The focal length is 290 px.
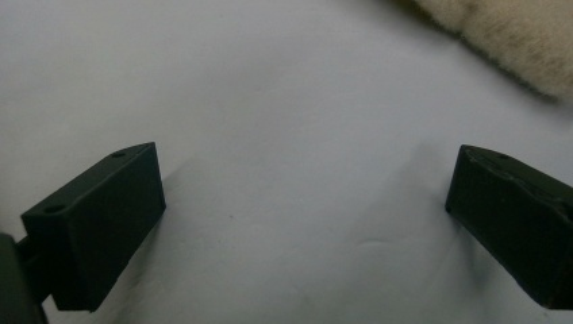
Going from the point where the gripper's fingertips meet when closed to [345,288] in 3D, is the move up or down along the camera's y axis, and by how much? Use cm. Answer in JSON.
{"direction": "down", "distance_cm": 3.0}

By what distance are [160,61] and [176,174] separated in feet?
0.168

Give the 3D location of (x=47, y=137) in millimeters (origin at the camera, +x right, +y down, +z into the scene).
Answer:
(-84, -9, 102)

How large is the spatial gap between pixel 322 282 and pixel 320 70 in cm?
8.0

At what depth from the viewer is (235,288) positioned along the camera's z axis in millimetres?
84

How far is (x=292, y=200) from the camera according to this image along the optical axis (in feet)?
0.314

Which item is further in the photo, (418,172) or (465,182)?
(418,172)

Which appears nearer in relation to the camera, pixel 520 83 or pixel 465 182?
pixel 465 182

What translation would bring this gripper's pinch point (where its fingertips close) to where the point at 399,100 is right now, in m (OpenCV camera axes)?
(0.034, -0.031, 0.002)

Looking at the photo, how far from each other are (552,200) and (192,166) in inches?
3.72

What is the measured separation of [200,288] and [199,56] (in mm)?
88

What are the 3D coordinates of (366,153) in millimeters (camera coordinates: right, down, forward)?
(29, -3, 104)

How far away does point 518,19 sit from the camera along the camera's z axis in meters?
0.111

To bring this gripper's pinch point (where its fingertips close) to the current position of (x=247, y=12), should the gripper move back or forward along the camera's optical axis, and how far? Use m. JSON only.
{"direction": "forward", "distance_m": 0.019}

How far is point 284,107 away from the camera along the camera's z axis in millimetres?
111

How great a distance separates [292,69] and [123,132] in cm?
6.8

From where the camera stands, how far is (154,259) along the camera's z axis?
8.6cm

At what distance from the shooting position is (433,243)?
0.091 m

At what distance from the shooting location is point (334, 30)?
0.423 ft

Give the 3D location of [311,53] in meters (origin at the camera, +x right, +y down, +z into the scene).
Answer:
(0.011, -0.046, 0.123)

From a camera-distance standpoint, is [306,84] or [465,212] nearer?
[465,212]

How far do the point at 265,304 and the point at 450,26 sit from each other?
134 mm

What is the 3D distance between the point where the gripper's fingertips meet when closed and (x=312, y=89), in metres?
0.035

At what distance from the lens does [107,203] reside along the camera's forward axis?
0.063m

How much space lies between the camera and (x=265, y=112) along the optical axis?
0.360ft
